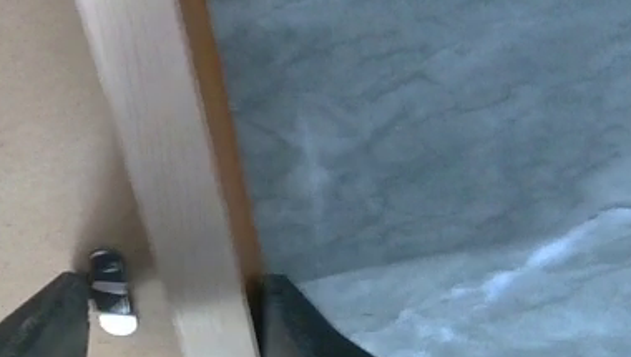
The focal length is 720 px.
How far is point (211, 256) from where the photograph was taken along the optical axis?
133 mm

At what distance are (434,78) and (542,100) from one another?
19 mm

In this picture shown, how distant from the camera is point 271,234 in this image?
150 mm

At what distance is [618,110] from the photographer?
0.438ft

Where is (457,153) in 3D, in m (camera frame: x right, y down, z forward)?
(0.025, -0.004, 0.138)

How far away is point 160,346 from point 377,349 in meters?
0.05

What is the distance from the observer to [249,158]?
14.0 cm

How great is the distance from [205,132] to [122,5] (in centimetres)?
2.5

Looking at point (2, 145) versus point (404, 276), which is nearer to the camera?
point (2, 145)

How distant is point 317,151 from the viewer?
139 millimetres

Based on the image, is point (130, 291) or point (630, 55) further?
point (130, 291)

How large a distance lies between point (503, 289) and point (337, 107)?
0.177 feet

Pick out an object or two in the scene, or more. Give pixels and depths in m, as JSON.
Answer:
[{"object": "metal clip", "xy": [108, 293], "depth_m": 0.149}]

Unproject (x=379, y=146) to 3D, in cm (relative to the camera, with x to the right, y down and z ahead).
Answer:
(1.1, -0.6, 13.8)

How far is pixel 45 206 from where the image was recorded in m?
0.14

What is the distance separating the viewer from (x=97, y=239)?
14.4cm

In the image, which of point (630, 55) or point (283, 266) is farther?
point (283, 266)

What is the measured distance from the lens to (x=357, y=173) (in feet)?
0.46
